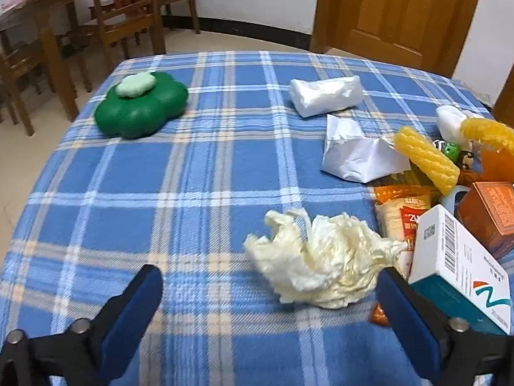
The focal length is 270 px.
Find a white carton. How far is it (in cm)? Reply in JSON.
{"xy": [453, 271], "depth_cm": 10.7}
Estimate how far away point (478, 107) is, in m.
0.318
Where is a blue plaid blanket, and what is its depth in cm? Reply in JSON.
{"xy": [235, 382], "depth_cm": 11.2}
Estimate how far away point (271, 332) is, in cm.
13.0
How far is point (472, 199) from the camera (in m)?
0.150
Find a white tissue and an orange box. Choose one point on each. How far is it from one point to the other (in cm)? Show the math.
White tissue: at (332, 269), depth ≈ 11.6 cm
Orange box: at (492, 211), depth ≈ 13.3 cm
Difference across the image ≈ 11.7 cm
Depth difference = 13.3 - 11.6 = 1.7 cm
Total distance = √(difference across the image² + depth difference²) = √(11.7² + 1.7²) = 11.8 cm
